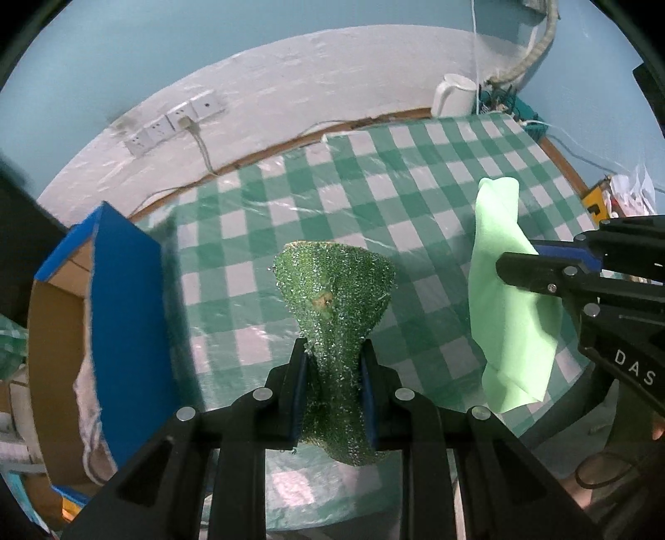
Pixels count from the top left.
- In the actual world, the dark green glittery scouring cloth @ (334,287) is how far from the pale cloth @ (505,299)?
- 0.107 meters
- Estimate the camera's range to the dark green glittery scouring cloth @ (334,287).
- 0.119 meters
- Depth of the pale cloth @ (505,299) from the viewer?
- 0.131 meters
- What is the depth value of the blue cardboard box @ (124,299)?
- 0.182 meters
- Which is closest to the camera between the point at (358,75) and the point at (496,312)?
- the point at (496,312)
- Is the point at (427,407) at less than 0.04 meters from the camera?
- no
